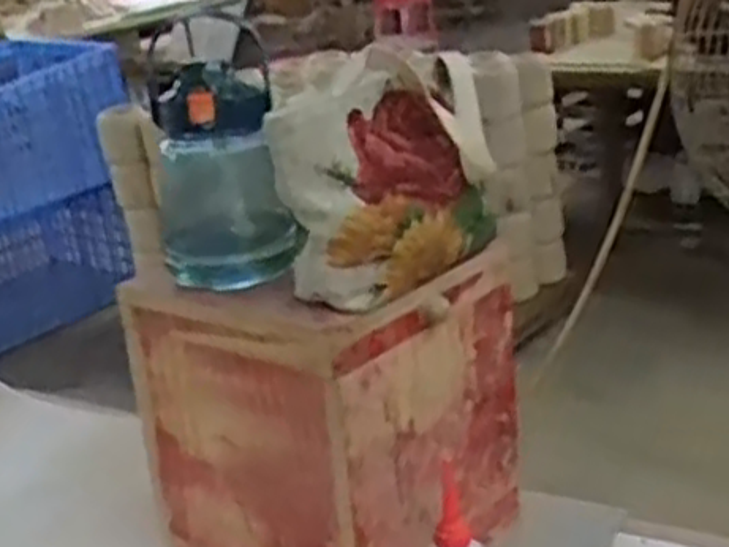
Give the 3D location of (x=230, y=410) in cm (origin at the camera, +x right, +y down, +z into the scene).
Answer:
(-11.2, 11.4, 85.8)

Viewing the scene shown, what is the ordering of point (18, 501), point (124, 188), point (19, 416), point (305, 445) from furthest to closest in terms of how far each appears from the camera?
point (124, 188) → point (19, 416) → point (18, 501) → point (305, 445)

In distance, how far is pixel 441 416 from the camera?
34.54 inches

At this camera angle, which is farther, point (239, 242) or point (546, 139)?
point (546, 139)

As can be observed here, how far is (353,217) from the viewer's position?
0.759 m

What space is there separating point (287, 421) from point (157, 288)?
16.7 centimetres

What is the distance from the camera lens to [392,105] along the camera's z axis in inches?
31.29

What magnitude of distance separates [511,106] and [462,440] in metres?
1.939

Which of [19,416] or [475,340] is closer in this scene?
[475,340]

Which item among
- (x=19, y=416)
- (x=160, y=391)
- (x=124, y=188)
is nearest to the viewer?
(x=160, y=391)

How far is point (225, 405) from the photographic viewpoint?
0.859 meters

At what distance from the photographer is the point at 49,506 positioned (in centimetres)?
109.3

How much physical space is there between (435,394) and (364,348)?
4.26 inches

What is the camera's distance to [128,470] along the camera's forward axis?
4.106ft

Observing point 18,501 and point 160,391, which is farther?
point 18,501

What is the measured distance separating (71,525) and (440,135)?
56.9 cm

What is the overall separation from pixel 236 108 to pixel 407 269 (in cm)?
19.9

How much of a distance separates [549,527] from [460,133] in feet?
1.375

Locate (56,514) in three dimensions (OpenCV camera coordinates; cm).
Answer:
(-32.3, 25.2, 107.9)

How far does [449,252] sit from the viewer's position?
2.765ft

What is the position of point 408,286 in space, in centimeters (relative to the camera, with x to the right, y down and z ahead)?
(3.5, 1.1, 81.3)

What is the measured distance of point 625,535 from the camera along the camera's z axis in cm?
100.6

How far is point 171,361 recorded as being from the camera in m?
0.876
